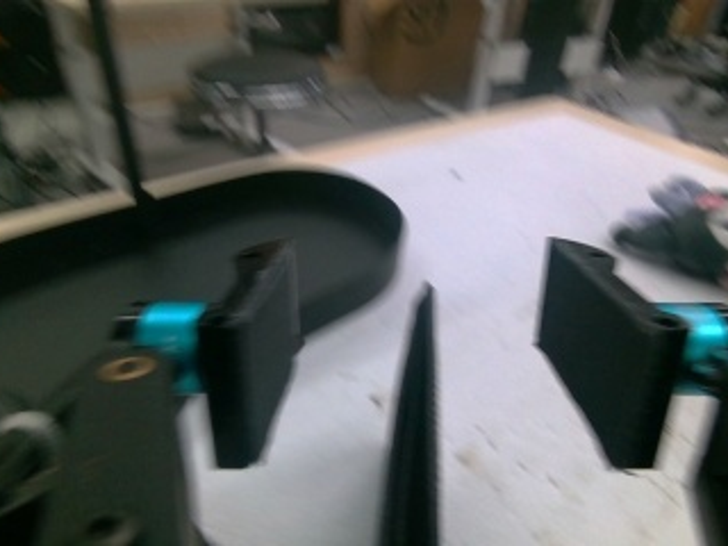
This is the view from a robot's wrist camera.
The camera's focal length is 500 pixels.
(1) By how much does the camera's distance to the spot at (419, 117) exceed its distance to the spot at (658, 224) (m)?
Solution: Roughly 2.097 metres.
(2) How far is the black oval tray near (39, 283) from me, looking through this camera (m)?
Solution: Roughly 0.302 metres.
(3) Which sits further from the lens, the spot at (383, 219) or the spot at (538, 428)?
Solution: The spot at (383, 219).
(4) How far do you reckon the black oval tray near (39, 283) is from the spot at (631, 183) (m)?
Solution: Roughly 0.501 metres.
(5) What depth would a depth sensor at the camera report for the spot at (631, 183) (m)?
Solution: Roughly 0.478 metres.
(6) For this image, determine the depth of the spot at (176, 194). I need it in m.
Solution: Roughly 0.346 metres.
